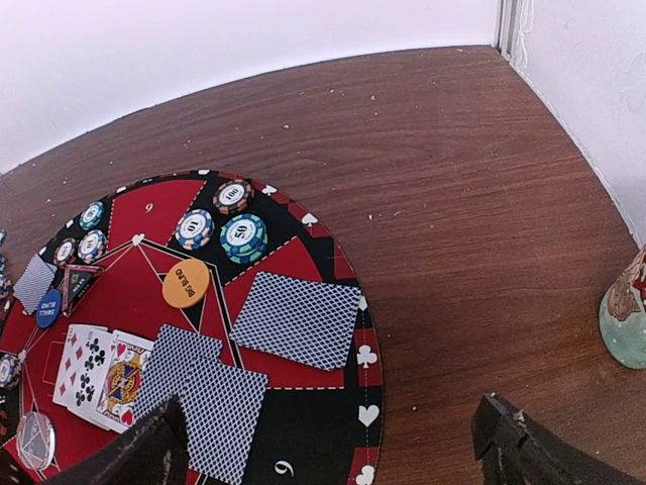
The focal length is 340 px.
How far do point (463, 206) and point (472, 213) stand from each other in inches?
0.42

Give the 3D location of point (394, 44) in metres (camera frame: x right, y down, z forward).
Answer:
(0.107, -0.314, 0.488)

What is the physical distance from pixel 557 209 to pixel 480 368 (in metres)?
0.167

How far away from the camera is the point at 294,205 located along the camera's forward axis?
315 millimetres

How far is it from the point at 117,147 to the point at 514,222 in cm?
54.5

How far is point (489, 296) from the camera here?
0.236 m

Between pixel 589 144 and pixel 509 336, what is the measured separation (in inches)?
12.52

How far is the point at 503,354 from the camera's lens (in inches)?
8.26

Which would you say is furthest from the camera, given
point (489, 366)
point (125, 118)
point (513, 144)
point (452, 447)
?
point (125, 118)

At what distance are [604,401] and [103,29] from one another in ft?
2.508

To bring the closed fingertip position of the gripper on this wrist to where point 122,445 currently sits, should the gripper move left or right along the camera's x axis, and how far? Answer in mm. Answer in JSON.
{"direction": "left", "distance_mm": 50}

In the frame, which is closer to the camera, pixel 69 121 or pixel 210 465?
pixel 210 465

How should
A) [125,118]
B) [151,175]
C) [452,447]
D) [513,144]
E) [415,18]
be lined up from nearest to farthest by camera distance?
1. [452,447]
2. [513,144]
3. [151,175]
4. [415,18]
5. [125,118]

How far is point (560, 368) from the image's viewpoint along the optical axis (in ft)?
0.633

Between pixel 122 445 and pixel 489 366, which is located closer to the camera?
pixel 122 445

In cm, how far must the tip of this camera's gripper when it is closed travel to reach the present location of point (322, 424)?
13.1

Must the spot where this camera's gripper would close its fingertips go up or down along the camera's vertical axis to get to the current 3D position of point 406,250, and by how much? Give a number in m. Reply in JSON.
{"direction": "up", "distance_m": 0.046}

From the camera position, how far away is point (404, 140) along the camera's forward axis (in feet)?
1.131

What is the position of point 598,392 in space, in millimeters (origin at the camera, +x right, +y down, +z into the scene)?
(193, 109, 175)

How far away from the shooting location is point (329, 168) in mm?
339

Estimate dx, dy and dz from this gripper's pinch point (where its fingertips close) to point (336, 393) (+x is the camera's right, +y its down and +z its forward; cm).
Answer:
(0.4, 4.9, 12.3)

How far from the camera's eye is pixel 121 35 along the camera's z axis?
421mm

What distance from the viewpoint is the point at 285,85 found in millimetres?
453

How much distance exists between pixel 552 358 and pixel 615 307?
5.9 cm

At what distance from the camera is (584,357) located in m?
0.192

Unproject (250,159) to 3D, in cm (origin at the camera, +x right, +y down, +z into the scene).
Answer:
(-8.6, -8.9, 36.8)

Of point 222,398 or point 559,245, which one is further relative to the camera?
point 559,245
